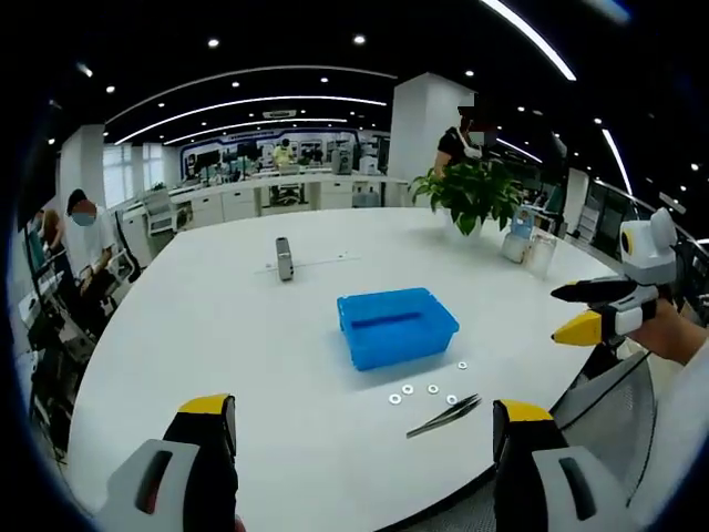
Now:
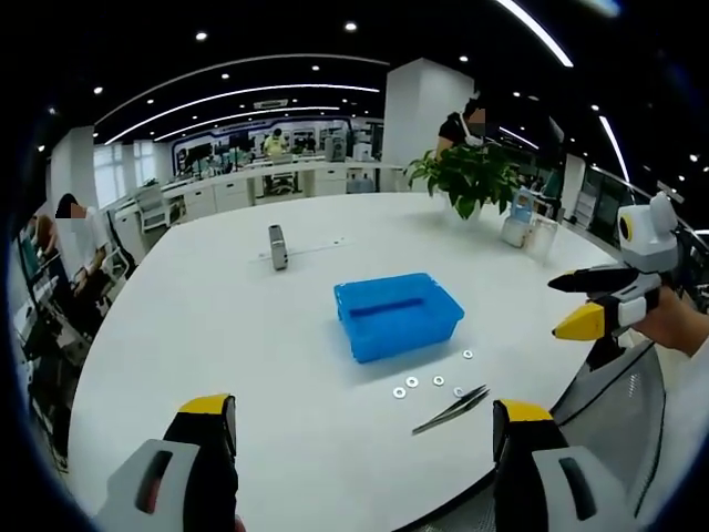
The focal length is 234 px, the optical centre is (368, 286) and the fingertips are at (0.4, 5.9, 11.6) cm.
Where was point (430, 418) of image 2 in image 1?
[424, 423]
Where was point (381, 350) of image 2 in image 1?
[379, 360]
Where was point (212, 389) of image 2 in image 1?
[212, 390]
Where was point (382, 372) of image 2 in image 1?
[380, 380]
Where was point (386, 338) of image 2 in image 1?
[384, 349]
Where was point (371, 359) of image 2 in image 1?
[370, 367]
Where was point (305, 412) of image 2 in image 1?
[305, 415]
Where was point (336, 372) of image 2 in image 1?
[335, 380]
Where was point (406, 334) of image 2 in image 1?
[403, 345]
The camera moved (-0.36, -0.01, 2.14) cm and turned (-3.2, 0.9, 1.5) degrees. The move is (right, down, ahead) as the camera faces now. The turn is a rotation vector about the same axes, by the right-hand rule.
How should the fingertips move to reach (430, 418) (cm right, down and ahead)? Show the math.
Match in image 1: (424, 423)
Lens distortion: too large to triangulate
Estimated depth ≈ 23.7 cm
Right of the camera ≈ 7.3 cm
Down from the camera ≈ 15.6 cm
From the fingertips = (right, down, depth) - fingertips = (7.3, 15.6, 23.7) - (0.4, 5.9, 11.6) = (6.9, 9.7, 12.1) cm
Would closing now pinch that exact spot? no
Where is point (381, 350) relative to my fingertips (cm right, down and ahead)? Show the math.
Match in image 1: (379, 360)
Lens distortion: small
With the camera's turn undone = (379, 360) rotated by (3.2, -0.9, -1.5) degrees = (377, 346)
Disparity in x = 377 - 381 = -4 px, too small to triangulate
Estimated depth ≈ 29.7 cm
Right of the camera ≈ 1.8 cm
Down from the camera ≈ 8.4 cm
From the fingertips = (right, down, depth) - fingertips = (1.8, 8.4, 29.7) - (0.4, 5.9, 11.6) = (1.4, 2.5, 18.1) cm
Would closing now pinch that exact spot? no
